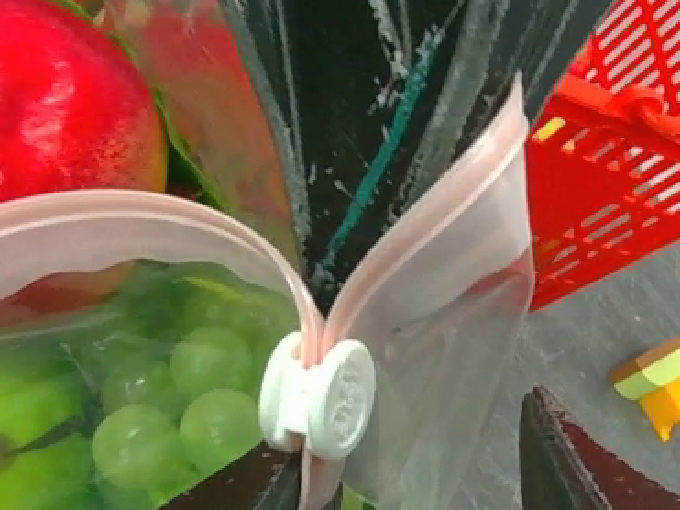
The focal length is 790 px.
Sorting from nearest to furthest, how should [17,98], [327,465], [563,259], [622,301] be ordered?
[327,465] → [17,98] → [563,259] → [622,301]

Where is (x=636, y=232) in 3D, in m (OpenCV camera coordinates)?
(0.180, -0.014, 0.462)

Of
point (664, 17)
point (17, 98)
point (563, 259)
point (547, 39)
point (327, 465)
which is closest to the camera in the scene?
point (547, 39)

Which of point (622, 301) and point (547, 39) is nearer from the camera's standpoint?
point (547, 39)

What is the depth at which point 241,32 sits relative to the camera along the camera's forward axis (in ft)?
0.367

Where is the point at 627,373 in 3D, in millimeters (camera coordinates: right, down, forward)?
(220, 90, 579)

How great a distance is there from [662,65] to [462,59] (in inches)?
19.49

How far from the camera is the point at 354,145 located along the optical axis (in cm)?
10.6

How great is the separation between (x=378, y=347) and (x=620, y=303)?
1.889 feet

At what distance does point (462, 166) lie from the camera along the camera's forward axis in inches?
3.78

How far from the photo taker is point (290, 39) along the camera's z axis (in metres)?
0.109

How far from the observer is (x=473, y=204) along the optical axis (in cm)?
9.9

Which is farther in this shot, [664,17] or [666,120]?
[664,17]

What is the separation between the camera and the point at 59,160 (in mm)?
161

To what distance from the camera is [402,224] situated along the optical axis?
100 millimetres

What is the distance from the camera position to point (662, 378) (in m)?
0.571

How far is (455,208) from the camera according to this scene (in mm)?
97

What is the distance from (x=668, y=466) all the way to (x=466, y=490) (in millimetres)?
193

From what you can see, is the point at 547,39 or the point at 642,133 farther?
the point at 642,133

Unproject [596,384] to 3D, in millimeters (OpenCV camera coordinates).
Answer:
(197, 99, 583)

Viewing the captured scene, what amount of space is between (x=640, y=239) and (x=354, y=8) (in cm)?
41.1
